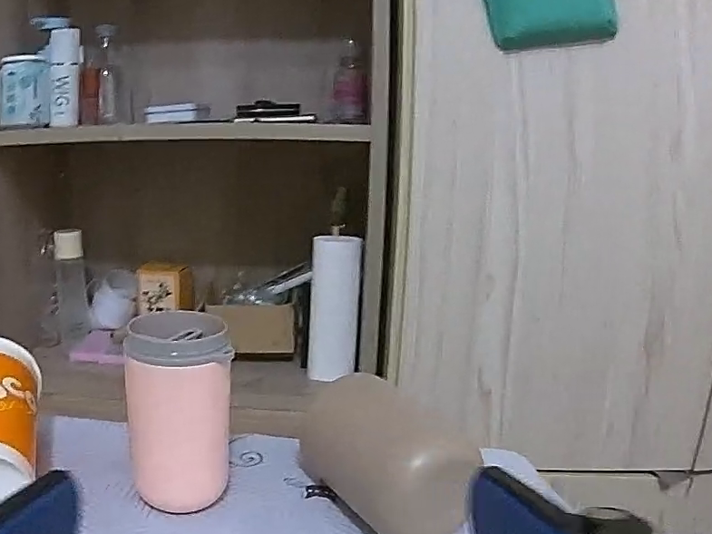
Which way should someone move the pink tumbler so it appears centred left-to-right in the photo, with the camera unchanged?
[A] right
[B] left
A
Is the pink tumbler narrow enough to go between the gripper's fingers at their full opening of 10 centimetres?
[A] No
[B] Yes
B
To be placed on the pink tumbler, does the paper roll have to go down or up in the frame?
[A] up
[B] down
B
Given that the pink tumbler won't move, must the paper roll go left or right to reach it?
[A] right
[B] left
B
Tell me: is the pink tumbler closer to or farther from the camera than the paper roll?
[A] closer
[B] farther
A
